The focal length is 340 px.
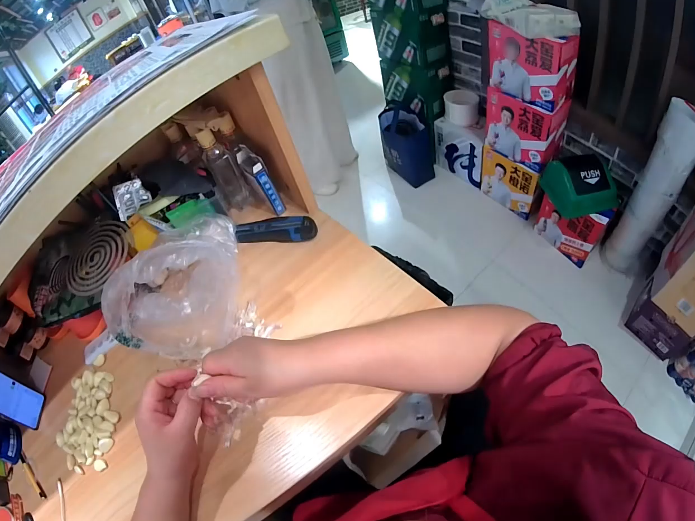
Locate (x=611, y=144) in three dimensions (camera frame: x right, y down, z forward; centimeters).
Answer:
(97.6, -45.0, 93.7)

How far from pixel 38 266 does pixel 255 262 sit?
16.36 inches

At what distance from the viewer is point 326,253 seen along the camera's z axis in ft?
1.510

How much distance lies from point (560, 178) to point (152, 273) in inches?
47.89

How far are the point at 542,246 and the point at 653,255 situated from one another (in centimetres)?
52.2

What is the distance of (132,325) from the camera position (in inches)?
15.83

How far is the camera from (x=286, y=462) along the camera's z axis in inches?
12.33

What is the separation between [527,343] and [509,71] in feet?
3.535

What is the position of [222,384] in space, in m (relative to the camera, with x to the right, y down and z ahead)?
(-0.116, 0.114, 0.288)

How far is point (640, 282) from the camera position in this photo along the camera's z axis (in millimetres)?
999

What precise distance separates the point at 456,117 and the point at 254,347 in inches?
55.37

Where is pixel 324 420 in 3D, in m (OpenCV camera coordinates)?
(-0.024, 0.168, 0.333)

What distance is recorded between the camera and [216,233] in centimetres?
44.4

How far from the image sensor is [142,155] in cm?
51.3

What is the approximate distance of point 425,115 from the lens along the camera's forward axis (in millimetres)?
1422

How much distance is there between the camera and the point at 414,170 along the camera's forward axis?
4.991 feet

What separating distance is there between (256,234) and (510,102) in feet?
3.415

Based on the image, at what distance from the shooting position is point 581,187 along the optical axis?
0.979m
